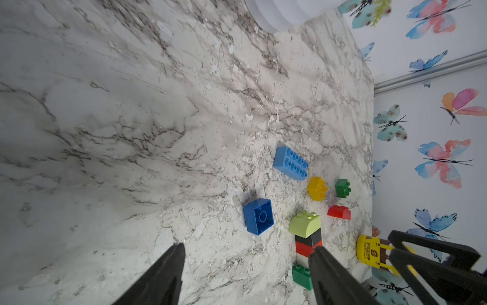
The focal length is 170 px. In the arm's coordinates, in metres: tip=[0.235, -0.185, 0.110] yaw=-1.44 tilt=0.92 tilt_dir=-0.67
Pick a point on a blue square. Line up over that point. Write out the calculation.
Blue square: at (257, 211)
Going straight down, the gripper lands at: (175, 219)
Gap right in the image ≈ 0.095 m
Gap up in the image ≈ -0.002 m
Image right, in the arm's axes = (cos(yaw), sin(yaw)) = (cos(-1.44), sin(-1.44)) = (0.130, -0.991)
Image up, in the arm's axes = (-sin(yaw), cos(yaw)) = (0.991, 0.130)
Move = gap right × image right + gap up × image up = 0.095 × (0.130, -0.991) + (-0.002) × (0.991, 0.130) = (0.010, -0.094) m
New position = tip + move = (0.235, -0.185) + (0.010, -0.094) = (0.245, -0.279) m
Distance to move = √(0.010² + (-0.094)²) = 0.095 m
Already lined up (within 0.02 m)? 0.095 ≥ 0.02, so no
